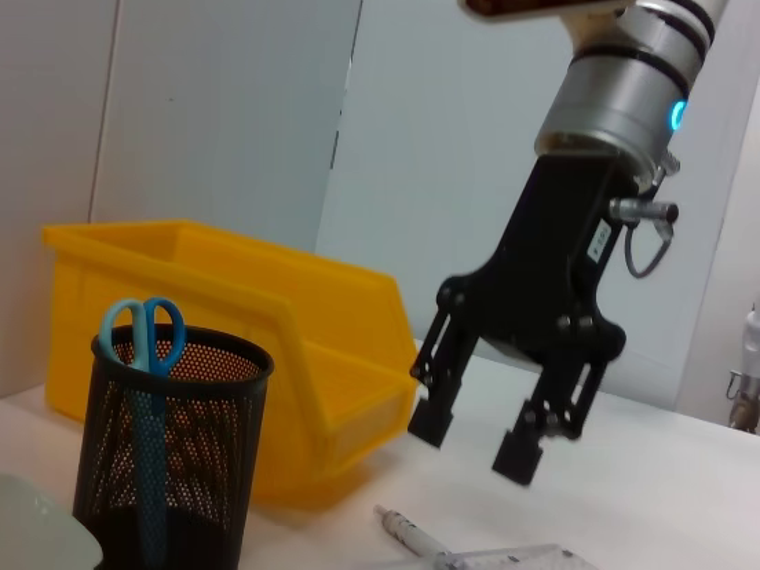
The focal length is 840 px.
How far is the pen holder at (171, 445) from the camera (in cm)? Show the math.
Physical size ≈ 7.6 cm
Edge pixels: (83, 440), (254, 460)
Size in pixels = √((254 - 83)² + (460 - 440)²) = 172 px
Depth = focal length × physical size / size in pixels = 840 × 7.6 / 172 = 37.1 cm
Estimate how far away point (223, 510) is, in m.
0.372
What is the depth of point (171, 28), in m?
0.631
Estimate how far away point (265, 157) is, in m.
0.803
